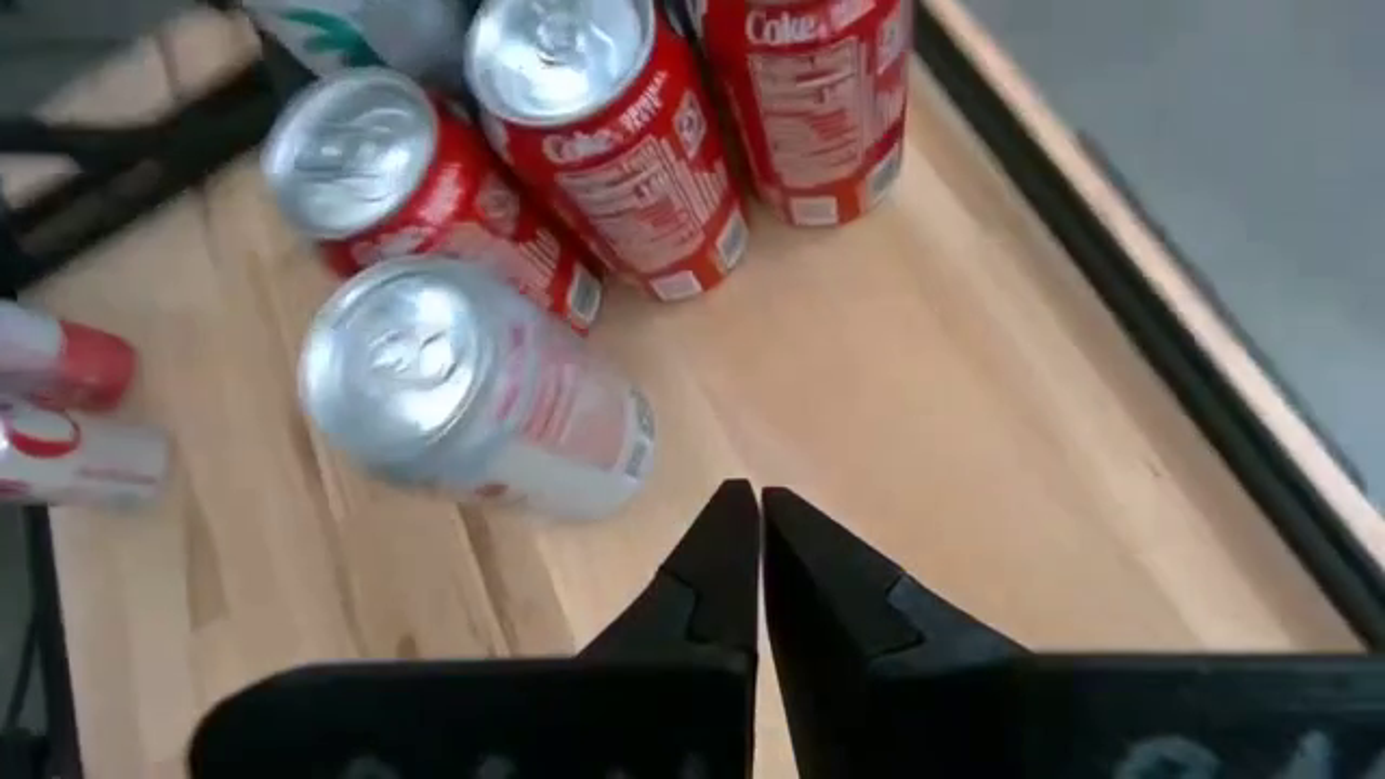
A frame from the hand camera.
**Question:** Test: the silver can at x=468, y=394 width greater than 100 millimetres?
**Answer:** No.

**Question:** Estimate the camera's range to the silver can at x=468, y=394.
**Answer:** Approx. 17.0 centimetres.

